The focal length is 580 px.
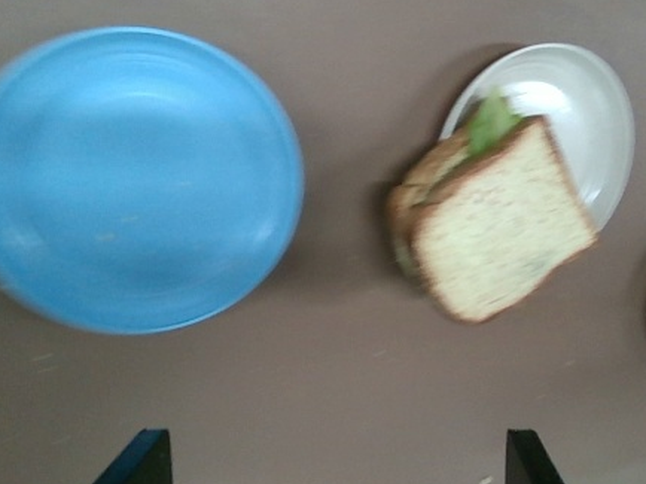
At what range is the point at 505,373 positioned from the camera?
0.562m

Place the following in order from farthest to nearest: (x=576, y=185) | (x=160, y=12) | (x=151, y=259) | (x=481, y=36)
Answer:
(x=576, y=185)
(x=481, y=36)
(x=151, y=259)
(x=160, y=12)

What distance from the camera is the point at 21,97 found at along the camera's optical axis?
13.59 inches

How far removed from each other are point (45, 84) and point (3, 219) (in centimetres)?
8.6

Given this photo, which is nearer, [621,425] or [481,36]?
[481,36]

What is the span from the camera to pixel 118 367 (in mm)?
435

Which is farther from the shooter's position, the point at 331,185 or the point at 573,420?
the point at 573,420

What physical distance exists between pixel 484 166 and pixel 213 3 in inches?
8.20

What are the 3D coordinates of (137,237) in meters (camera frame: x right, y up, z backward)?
(-0.124, 0.003, -0.400)

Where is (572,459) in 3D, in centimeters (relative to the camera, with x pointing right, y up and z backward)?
(28.5, -24.9, -64.0)

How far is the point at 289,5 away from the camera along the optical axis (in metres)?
0.387

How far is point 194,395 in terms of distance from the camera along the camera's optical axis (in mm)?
462

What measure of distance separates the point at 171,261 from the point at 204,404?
12.8cm

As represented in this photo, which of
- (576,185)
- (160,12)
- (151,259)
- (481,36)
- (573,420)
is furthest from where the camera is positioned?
(573,420)

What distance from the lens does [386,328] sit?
499mm

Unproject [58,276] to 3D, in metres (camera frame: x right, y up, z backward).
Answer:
(-0.169, -0.022, -0.388)

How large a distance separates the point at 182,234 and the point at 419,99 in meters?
0.202

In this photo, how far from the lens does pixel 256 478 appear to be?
0.509 meters

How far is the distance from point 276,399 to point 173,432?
8.3 cm

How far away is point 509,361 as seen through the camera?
21.99 inches

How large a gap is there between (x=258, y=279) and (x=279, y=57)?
0.514ft

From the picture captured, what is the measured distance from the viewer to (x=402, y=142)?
446 millimetres
